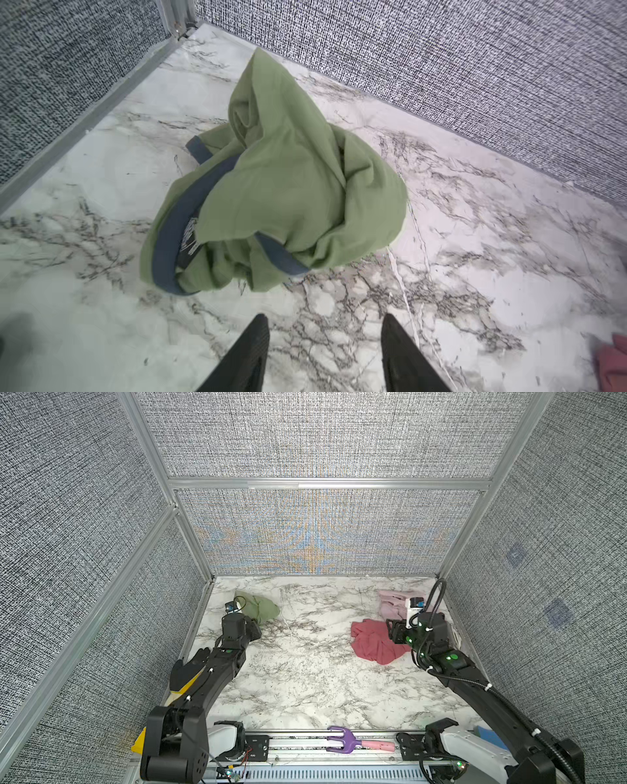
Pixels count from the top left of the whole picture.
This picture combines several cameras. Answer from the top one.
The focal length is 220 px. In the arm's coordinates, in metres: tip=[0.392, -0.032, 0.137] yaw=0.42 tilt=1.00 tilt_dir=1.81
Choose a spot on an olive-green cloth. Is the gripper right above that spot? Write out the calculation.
Olive-green cloth: at (288, 189)
Where the gripper would land: (282, 331)
Offset right in the picture ≈ -0.015 m (measured parallel to the ground, though from here the point appears right of the landing spot)
Offset up in the picture ≈ 0.079 m
Picture right, in the arm's axes = (cos(yaw), sin(yaw)) = (cos(0.42), sin(0.42)) = (0.913, 0.408)
Picture up, in the arm's axes = (-sin(yaw), cos(yaw)) = (-0.408, 0.913)
Move = offset right × picture right + offset up × picture up = -0.015 × (0.913, 0.408) + 0.079 × (-0.408, 0.913) = (-0.046, 0.066) m
New position = tip + move = (0.392, -0.032) + (-0.046, 0.066) = (0.346, 0.034) m
Length of the move = √((-0.046)² + 0.066²) = 0.080 m
Lined up (within 0.02 m)? 0.080 ≥ 0.02, so no
